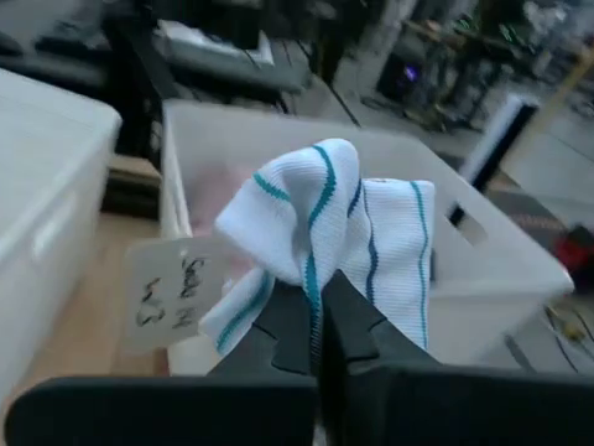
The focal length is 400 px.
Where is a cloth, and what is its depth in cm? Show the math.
Pixel: (316, 221)
Endpoints: (313, 354), (323, 141)
Size in the image = √((323 - 313)² + (354 - 141)²) = 213 px
Actual size ≈ 5.0 cm
Distance from the camera = focal length · actual size / size in the image = 400 · 5.0 / 213 = 9.4 cm
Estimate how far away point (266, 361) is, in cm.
6.1
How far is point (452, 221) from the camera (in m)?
0.532
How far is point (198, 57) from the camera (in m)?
0.886
